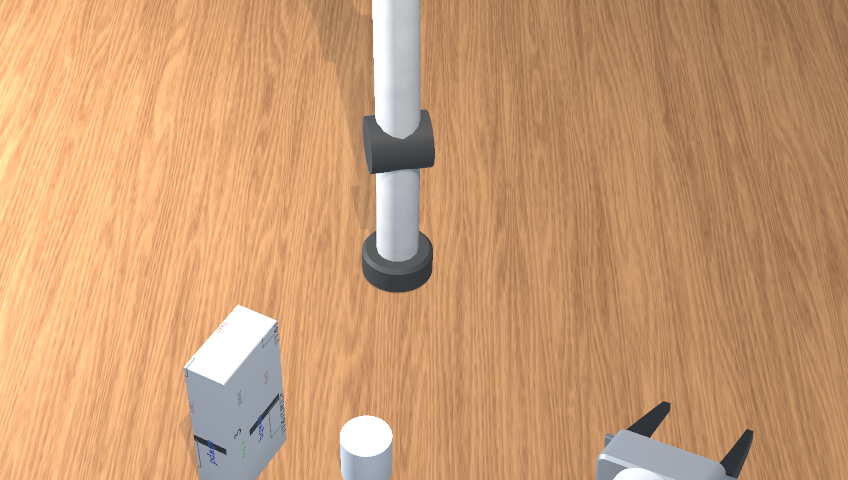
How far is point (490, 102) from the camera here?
1797 mm

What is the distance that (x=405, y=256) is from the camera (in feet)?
5.035

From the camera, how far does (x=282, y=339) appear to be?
150.0cm

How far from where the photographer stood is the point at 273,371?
131.6cm

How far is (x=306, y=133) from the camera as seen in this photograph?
174.6cm

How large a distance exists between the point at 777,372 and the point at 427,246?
393 millimetres

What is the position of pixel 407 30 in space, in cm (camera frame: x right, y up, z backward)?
(-1.6, 19.8, -134.9)

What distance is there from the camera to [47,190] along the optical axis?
166.2 cm

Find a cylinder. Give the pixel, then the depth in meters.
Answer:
(366, 449), 1.331 meters

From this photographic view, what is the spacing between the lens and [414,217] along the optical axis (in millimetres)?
1505

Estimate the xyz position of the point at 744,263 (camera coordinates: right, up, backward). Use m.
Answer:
(0.358, -0.026, -1.595)

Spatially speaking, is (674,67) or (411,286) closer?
(411,286)

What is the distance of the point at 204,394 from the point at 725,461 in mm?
452

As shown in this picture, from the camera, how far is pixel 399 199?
4.841 feet

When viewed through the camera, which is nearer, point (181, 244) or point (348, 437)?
point (348, 437)

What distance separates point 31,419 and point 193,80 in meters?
0.563

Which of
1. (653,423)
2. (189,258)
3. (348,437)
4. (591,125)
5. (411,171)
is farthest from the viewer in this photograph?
(591,125)

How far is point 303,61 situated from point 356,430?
0.658 metres
